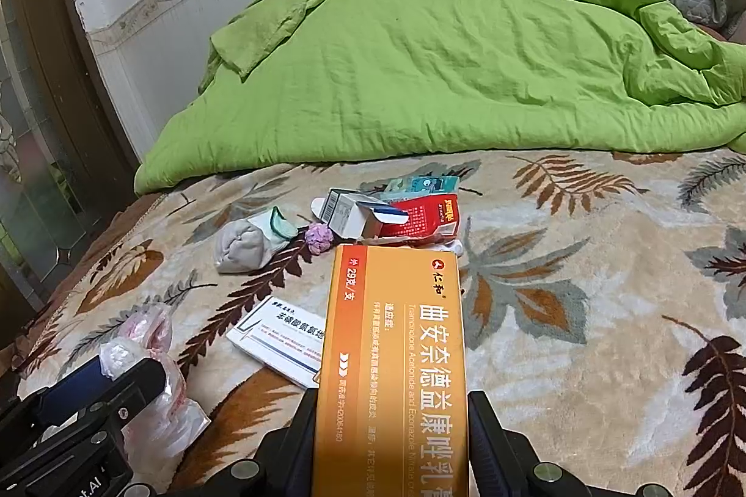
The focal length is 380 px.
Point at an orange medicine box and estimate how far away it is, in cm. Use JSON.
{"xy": [391, 429], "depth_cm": 10.2}
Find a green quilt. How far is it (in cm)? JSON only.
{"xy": [506, 35], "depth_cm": 46.3}
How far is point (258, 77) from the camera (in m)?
0.53
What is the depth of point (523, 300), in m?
0.26
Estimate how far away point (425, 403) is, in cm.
10.7
